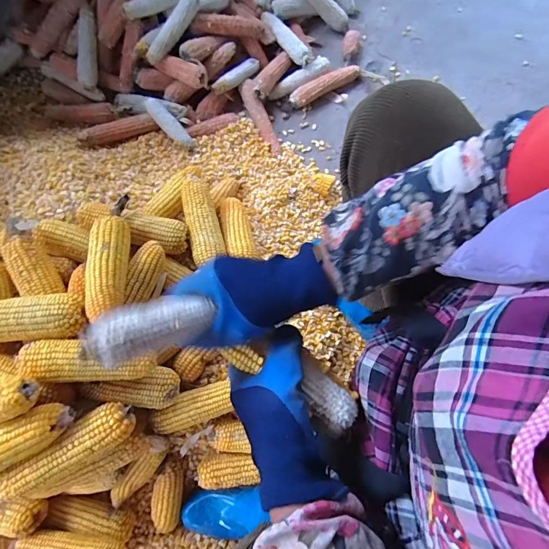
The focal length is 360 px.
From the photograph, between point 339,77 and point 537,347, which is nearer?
point 537,347

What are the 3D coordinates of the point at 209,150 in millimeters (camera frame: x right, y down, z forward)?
(-154, -296, 868)

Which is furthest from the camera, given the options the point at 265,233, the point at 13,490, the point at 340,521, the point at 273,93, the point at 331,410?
the point at 273,93

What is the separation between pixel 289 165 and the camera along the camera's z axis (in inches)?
34.26

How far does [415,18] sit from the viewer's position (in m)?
1.046

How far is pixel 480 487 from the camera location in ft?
0.466

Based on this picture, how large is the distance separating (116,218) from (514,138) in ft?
1.792

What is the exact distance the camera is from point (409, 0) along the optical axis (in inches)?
41.88

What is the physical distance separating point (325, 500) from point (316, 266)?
189 mm

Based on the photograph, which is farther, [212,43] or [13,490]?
[212,43]

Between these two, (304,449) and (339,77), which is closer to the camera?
(304,449)

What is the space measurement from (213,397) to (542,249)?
1.721 feet

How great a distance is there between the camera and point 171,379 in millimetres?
572

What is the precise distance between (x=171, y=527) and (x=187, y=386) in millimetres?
253

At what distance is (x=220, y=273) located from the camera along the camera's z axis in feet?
1.096

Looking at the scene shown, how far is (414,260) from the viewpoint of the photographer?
0.333m

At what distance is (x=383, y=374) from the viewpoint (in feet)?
1.134

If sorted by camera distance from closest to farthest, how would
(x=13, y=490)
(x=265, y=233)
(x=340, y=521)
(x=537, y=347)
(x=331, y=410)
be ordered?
(x=537, y=347) → (x=340, y=521) → (x=331, y=410) → (x=13, y=490) → (x=265, y=233)

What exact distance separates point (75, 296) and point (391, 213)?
46.6cm

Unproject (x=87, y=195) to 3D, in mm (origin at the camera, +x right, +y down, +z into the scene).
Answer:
(-359, -152, 698)

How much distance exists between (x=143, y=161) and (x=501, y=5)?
1137mm

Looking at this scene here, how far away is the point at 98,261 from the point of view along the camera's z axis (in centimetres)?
54.7

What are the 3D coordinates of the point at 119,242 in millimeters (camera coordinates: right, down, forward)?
(-247, -51, 578)
